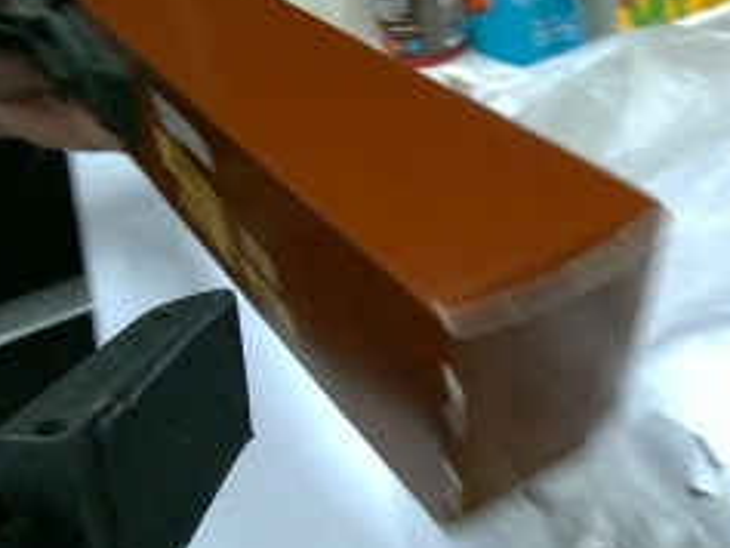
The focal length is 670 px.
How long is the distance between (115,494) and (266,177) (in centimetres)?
7.6

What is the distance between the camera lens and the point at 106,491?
0.226 ft

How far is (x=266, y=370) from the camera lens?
291 mm

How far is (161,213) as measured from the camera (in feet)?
1.356

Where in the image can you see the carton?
(346, 189)

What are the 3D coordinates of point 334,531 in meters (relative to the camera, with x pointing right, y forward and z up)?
(-0.010, 0.223, -0.085)

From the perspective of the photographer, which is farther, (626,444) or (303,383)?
(303,383)

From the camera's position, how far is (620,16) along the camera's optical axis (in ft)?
1.227

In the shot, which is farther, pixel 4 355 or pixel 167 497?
pixel 4 355

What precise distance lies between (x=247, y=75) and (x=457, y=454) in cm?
10.5

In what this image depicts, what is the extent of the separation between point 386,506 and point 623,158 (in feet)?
0.508

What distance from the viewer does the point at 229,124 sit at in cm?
14.7

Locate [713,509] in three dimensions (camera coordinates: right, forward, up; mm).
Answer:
(80, 141, -54)

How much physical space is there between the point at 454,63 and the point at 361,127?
1.251 feet

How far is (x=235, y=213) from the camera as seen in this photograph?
158 millimetres

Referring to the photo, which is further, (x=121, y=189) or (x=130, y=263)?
(x=121, y=189)

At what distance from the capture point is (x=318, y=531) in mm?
225

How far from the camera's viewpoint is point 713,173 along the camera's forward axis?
0.227 m
